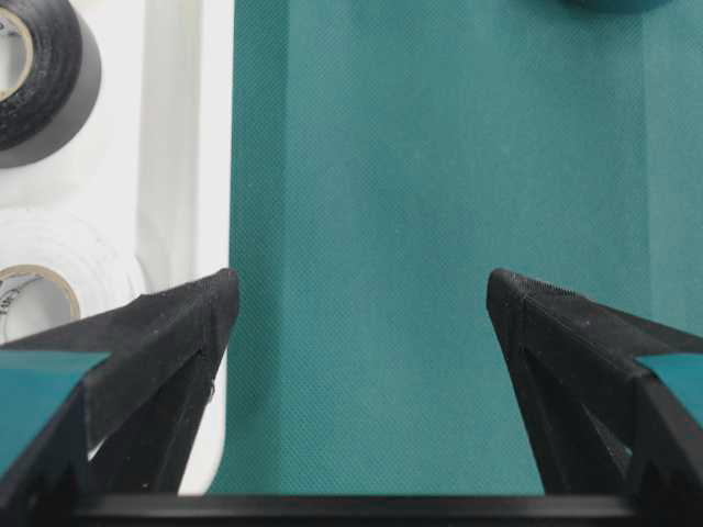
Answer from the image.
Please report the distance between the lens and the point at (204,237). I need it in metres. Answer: 0.205 meters
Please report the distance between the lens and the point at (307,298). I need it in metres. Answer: 0.242 meters
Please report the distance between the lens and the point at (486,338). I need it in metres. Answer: 0.239 meters
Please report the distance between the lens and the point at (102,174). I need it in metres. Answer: 0.248 meters
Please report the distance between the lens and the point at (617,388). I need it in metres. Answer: 0.096 meters
